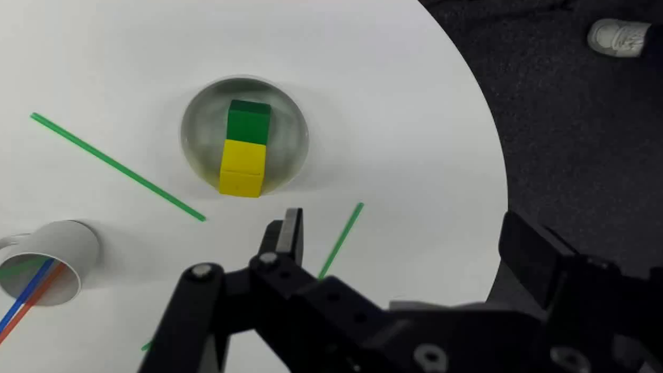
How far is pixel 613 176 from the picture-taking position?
1.656 m

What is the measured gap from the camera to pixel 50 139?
0.468m

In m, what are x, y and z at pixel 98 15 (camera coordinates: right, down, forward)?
(-0.271, -0.199, 0.419)

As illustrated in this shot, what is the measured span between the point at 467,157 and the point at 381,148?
0.148 metres

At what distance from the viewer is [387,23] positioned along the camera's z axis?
47.9 centimetres

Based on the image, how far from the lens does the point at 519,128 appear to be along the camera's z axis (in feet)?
4.803

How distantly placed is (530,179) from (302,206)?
4.460ft

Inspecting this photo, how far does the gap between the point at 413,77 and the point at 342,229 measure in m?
0.266

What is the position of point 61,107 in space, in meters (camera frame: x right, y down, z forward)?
(-0.340, -0.099, 0.454)

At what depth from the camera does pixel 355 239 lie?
0.628 metres

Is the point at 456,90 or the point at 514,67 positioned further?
the point at 514,67

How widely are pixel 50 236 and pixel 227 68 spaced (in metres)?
0.316

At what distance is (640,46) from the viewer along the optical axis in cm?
130.8

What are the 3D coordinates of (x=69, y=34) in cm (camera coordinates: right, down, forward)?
(-30.6, -17.8, 42.2)

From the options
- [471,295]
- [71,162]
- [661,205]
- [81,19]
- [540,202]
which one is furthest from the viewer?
[661,205]

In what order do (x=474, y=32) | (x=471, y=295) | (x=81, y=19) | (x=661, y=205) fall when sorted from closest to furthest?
(x=81, y=19)
(x=471, y=295)
(x=474, y=32)
(x=661, y=205)

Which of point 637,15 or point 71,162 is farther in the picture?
point 637,15

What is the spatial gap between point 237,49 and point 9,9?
0.818 ft

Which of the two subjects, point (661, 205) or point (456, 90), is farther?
point (661, 205)

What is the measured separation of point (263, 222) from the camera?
58.2 centimetres

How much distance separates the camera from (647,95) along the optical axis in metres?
1.496

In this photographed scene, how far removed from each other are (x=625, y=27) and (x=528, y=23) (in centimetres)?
36.1

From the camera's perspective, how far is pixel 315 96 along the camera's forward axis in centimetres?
50.4
